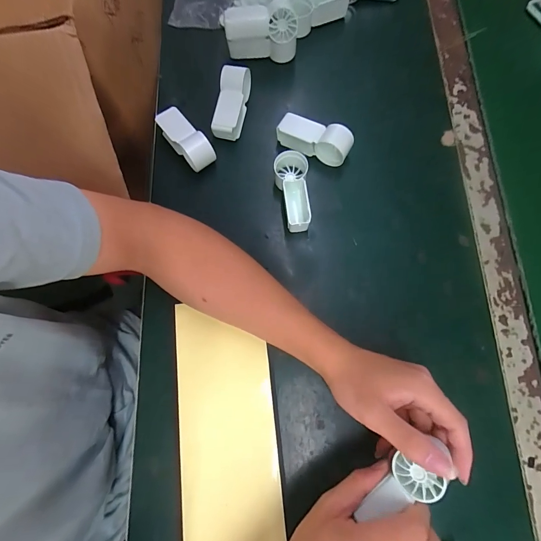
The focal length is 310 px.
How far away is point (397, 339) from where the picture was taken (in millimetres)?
365

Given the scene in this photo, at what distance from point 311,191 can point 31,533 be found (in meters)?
0.412

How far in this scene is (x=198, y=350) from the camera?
37.0 centimetres

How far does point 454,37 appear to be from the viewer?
1.490 feet

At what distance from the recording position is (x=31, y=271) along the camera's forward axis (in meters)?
0.239

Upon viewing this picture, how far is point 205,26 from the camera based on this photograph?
0.455 metres

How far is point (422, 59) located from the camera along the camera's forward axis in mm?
472

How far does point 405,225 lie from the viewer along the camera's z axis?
0.387 meters

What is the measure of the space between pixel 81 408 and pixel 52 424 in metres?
0.047

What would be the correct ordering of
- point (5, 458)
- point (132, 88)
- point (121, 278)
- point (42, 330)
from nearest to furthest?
1. point (5, 458)
2. point (42, 330)
3. point (132, 88)
4. point (121, 278)

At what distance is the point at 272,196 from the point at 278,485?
1.079ft

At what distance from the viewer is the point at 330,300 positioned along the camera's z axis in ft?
1.244

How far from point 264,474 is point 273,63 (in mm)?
522

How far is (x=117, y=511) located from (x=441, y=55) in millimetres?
754

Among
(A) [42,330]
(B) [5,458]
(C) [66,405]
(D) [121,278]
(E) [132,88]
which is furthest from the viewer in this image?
(D) [121,278]

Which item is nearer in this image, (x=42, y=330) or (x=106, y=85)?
(x=42, y=330)

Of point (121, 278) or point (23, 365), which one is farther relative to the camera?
point (121, 278)

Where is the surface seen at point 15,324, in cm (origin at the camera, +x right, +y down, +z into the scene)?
(-20.0, 4.2, 24.6)

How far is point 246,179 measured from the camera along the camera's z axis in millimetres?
408

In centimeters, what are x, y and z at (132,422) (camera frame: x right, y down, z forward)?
(-18.4, 20.2, 41.7)

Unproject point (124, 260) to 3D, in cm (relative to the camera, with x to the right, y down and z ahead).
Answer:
(-13.9, -1.0, 29.8)

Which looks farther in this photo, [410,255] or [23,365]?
[410,255]

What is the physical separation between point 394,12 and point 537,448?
0.607m
